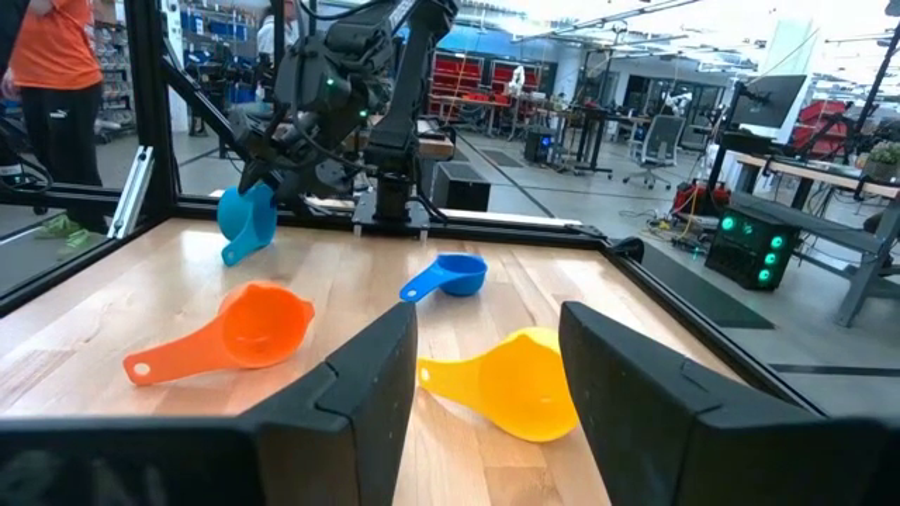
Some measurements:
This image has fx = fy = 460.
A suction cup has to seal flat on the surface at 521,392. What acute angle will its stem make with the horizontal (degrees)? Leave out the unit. 9
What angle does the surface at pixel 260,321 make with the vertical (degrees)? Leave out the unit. 9
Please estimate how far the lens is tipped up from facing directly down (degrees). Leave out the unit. 68
